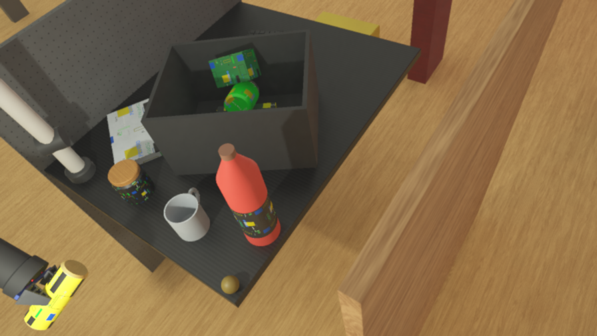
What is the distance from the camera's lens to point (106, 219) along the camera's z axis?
4.923 feet

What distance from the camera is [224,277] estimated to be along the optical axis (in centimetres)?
89.3

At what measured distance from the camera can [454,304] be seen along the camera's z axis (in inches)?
61.66

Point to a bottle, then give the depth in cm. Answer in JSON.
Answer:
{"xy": [247, 197], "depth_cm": 79.8}

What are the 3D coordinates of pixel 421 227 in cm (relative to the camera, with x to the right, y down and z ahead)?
(12.5, 6.1, 41.0)

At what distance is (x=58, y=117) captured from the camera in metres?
1.20

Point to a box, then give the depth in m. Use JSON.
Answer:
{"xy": [235, 68], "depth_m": 1.097}

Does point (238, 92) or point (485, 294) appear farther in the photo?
point (485, 294)

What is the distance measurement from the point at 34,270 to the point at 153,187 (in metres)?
0.40

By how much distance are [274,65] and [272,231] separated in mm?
505

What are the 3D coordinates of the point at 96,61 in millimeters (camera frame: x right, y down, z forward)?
(-618, -327, 1233)

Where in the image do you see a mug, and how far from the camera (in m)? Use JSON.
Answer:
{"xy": [184, 211], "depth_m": 1.028}

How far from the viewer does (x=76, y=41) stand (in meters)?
1.16

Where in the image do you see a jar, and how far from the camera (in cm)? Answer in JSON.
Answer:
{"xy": [242, 97], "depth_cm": 109.3}

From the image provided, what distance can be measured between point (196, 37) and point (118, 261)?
1109 mm

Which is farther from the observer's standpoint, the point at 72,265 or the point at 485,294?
the point at 485,294

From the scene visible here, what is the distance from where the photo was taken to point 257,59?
1.16 meters

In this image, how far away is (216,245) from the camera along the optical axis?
98.2 cm

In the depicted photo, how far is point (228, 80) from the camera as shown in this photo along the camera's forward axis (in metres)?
1.12

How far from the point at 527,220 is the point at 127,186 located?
1.59 metres

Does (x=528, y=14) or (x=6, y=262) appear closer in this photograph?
(x=528, y=14)
